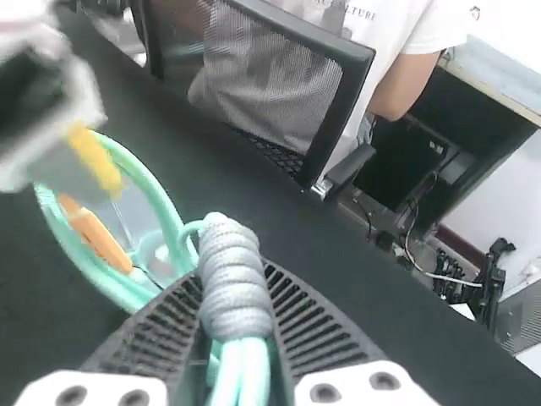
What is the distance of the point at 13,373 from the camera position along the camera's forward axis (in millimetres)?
276

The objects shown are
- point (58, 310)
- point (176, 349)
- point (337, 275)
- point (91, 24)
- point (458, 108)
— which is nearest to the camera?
point (176, 349)

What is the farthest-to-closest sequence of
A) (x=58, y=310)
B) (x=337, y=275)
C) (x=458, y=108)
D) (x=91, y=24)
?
(x=458, y=108)
(x=91, y=24)
(x=337, y=275)
(x=58, y=310)

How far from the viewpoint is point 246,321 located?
0.09m

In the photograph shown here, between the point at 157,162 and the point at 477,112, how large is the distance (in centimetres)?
120.5

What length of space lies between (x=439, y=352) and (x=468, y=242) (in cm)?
144.8

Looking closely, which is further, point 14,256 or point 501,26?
point 501,26

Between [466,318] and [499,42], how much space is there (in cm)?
130.2

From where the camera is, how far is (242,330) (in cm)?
9.0

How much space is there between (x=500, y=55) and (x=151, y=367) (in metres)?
1.70

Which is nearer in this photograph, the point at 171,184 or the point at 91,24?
the point at 171,184

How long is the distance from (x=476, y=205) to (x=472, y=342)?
1313 millimetres

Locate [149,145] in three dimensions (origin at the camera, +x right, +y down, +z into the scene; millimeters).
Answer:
(-144, -65, 475)

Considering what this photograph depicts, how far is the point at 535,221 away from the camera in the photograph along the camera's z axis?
57.13 inches

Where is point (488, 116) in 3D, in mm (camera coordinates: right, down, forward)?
(740, -271, 1279)

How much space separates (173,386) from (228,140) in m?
0.47

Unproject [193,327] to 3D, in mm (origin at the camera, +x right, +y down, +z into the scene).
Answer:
(-17, 31, 92)

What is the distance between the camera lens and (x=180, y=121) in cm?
52.6

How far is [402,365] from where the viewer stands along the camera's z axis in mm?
385

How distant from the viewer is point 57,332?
0.30 metres

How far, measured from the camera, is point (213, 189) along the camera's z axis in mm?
461

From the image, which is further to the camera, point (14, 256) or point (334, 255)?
point (334, 255)

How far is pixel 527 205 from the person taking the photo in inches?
57.25
